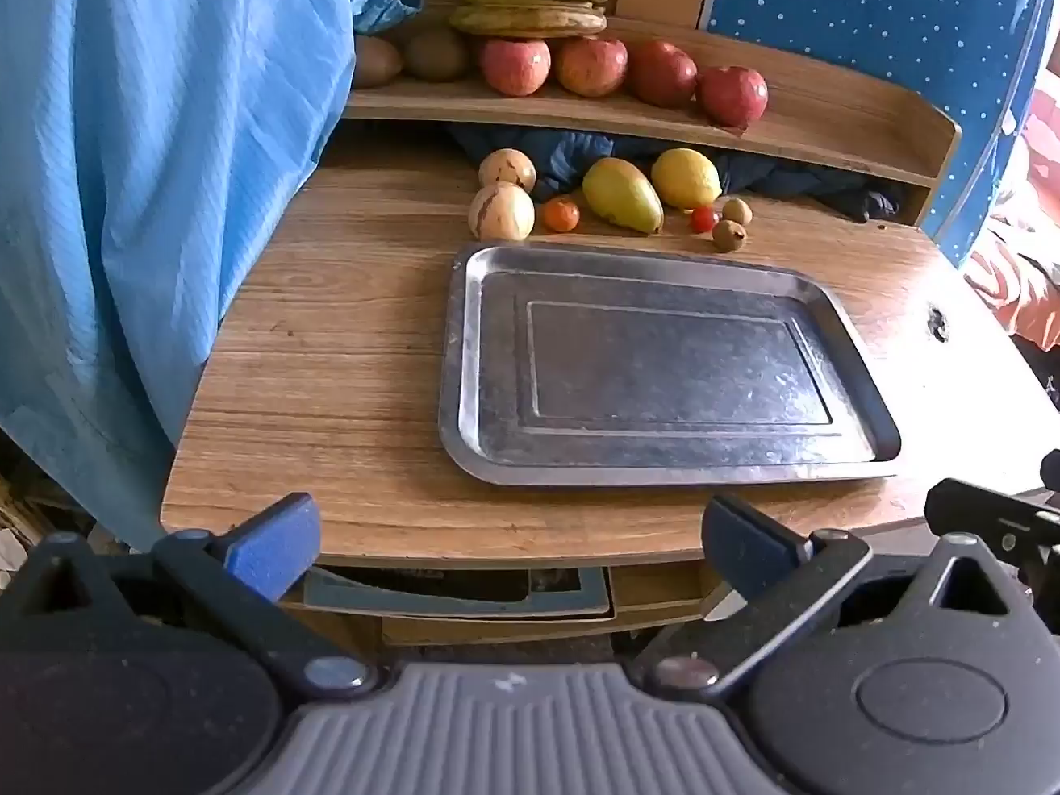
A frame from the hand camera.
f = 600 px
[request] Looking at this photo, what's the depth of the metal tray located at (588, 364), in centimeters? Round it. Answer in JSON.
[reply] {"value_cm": 37}
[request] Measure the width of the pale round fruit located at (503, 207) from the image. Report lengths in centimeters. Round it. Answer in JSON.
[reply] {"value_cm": 5}
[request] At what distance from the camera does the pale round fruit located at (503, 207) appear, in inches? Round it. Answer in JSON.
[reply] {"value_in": 17}
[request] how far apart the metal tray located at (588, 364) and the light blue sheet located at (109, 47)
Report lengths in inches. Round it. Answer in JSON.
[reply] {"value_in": 13}
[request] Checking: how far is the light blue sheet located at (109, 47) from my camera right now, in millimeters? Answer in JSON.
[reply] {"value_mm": 237}
